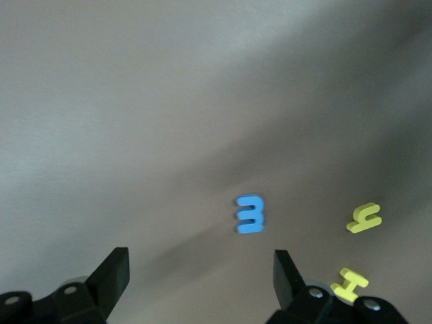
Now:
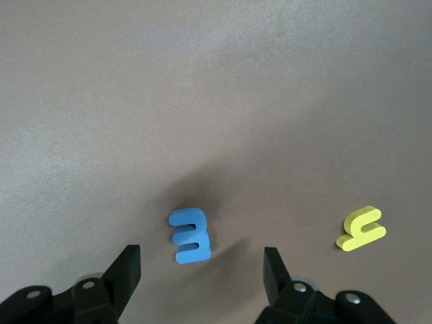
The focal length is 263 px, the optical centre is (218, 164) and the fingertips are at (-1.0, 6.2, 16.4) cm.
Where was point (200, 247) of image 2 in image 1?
[256, 222]
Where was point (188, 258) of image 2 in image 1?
[247, 229]
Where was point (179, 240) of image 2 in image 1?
[242, 216]
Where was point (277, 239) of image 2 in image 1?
[306, 222]
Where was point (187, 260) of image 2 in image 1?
[246, 230]
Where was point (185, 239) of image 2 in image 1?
[247, 215]
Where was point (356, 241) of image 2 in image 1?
[361, 226]
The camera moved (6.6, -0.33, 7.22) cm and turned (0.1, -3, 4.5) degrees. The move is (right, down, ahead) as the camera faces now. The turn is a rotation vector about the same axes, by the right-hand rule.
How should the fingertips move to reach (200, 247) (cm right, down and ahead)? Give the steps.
Match in image 1: (256, 222)
Lens distortion: small
Without the rotation = (256, 222) rotated by (-0.1, 3, -4.5) degrees = (275, 219)
Disparity in x = 275 - 200 = 75 px
Pixels from centre = 275 - 218 = 57 px
Depth = (focal length * move right - pixels from centre * move ahead) / disparity = (263 * 6.6 - 57 * 7.22) / 75 = (1735.8 - 411.54) / 75 = 1324.26 / 75 = 17.7 cm
Right of the camera = (x - centre x) * depth / focal length = (200 - 218) * 17.7 / 263 = -1.2 cm
Down from the camera = (y - centre y) * depth / focal length = (247 - 164) * 17.7 / 263 = 5.6 cm
Offset = (right, down, depth) - fingertips = (-1.2, 5.6, 17.7) - (-1.0, 6.2, 16.4) = (-0.2, -0.6, 1.3) cm
Between the fingers? maybe
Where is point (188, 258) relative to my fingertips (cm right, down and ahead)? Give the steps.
Match in image 1: (247, 229)
Lens distortion: small
Without the rotation = (247, 229) rotated by (-0.1, 3, -4.5) degrees = (266, 227)
Disparity in x = 266 - 188 = 78 px
Pixels from centre = 266 - 218 = 48 px
Depth = (focal length * move right - pixels from centre * move ahead) / disparity = (263 * 6.6 - 48 * 7.22) / 78 = (1735.8 - 346.56) / 78 = 1389.24 / 78 = 17.8 cm
Right of the camera = (x - centre x) * depth / focal length = (188 - 218) * 17.8 / 263 = -2.0 cm
Down from the camera = (y - centre y) * depth / focal length = (258 - 164) * 17.8 / 263 = 6.4 cm
Offset = (right, down, depth) - fingertips = (-2.0, 6.4, 17.8) - (-1.0, 6.2, 16.4) = (-1.0, 0.2, 1.4) cm
Between the fingers? maybe
